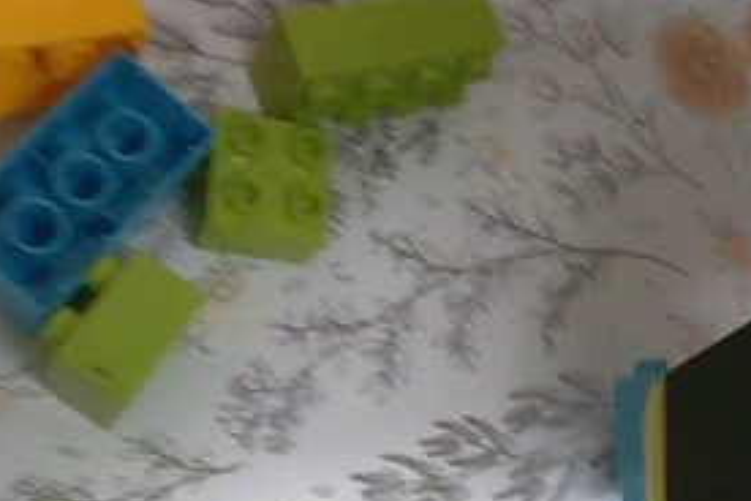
**What gripper opening do I need for the lime brick located at (265, 197)?**
about 0.030 meters

**How far does the lime brick located at (265, 197) lie from the point of view of this shot?**
about 0.263 meters

**How distant is the green lego located at (349, 61) from the blue block located at (121, 142)?**
about 0.061 meters

